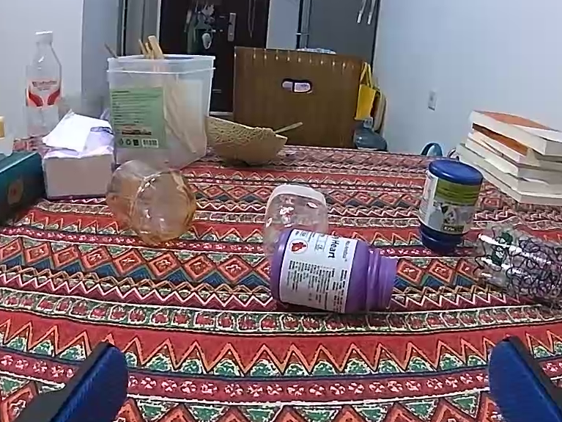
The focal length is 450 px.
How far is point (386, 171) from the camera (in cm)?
78.4
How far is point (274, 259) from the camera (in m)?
0.359
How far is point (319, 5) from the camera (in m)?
2.995
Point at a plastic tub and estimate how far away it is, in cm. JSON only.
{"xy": [157, 97], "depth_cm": 66.1}
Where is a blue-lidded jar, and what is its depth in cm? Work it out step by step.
Location: (450, 183)
Edge pixels: (421, 200), (474, 212)
Size in the image = sqrt((474 - 421)^2 + (212 - 200)^2) = 54 px
Real size ≈ 6.0 cm
Depth = focal length * real size / size in the image = 450 * 6.0 / 54 = 50.0 cm
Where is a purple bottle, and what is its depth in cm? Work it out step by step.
Location: (329, 273)
Edge pixels: (269, 262), (393, 283)
Size in the image = sqrt((393 - 269)^2 + (283 - 262)^2) = 126 px
Real size ≈ 9.9 cm
Depth = focal length * real size / size in the image = 450 * 9.9 / 126 = 35.4 cm
